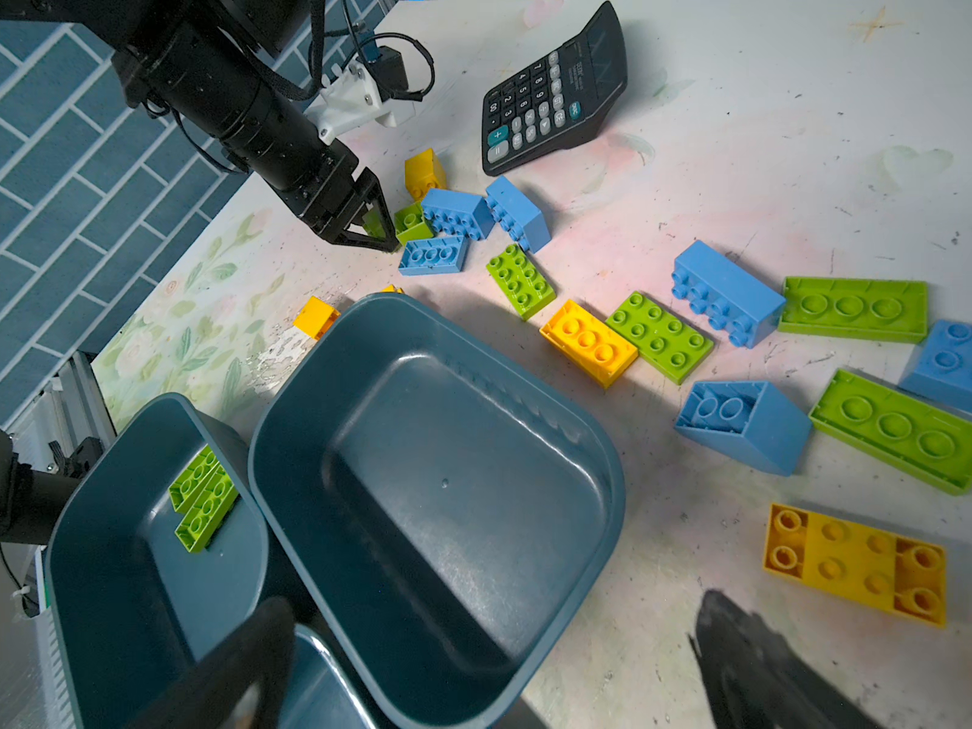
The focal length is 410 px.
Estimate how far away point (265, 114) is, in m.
0.281
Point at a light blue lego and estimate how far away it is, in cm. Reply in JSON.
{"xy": [742, 307], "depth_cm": 23.6}
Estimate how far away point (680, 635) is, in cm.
21.3
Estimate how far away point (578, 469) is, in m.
0.262
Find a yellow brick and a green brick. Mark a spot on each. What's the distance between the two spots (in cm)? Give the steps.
Yellow brick: pixel (576, 332), depth ≈ 29.3 cm
Green brick: pixel (932, 444), depth ≈ 19.9 cm
Offset in the image plane ≈ 16.4 cm
Depth offset = 29.3 - 19.9 = 9.4 cm
Total distance = sqrt(offset in the image plane^2 + depth offset^2) = sqrt(16.4^2 + 9.4^2) = 18.9 cm
